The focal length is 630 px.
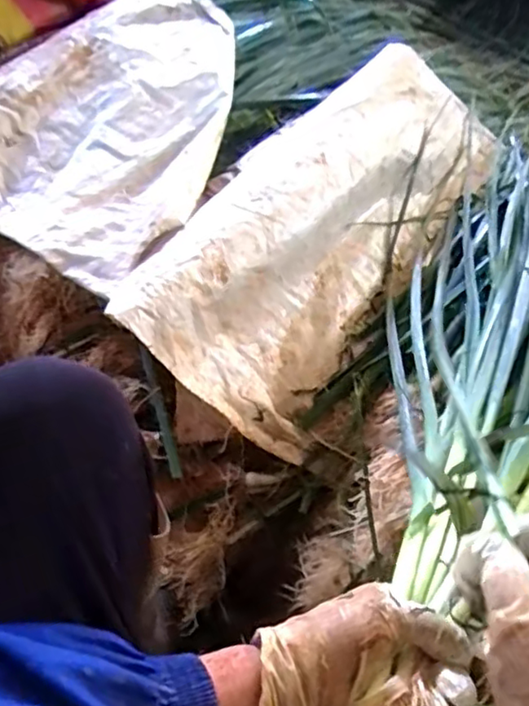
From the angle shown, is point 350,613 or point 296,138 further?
point 296,138

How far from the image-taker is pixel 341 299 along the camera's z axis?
677mm

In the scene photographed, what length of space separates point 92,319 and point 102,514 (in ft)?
1.226

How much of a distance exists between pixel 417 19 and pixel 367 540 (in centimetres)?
113.5

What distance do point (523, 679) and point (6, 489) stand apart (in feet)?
0.917

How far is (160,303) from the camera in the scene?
0.537 m

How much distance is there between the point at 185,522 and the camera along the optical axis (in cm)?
61.0

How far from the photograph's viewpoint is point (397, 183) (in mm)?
749

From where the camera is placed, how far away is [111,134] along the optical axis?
763 millimetres

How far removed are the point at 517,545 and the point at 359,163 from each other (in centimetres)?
48.2

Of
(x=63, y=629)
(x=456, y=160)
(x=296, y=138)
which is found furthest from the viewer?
(x=456, y=160)

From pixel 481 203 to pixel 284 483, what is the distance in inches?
16.61

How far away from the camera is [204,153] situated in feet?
2.426

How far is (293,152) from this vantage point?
678 millimetres

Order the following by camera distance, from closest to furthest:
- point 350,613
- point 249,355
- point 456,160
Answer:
point 350,613 < point 249,355 < point 456,160

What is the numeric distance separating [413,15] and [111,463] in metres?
1.224

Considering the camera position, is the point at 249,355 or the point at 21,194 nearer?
the point at 249,355

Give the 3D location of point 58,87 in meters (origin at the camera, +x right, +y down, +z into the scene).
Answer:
(-0.261, -0.335, 0.802)

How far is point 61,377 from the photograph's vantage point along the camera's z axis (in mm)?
358

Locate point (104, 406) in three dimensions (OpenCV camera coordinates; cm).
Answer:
(-9.1, 3.0, 35.6)

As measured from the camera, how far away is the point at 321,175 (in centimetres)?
66.7

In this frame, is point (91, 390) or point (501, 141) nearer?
point (91, 390)

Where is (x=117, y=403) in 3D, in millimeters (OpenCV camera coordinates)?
(-84, 29, 360)
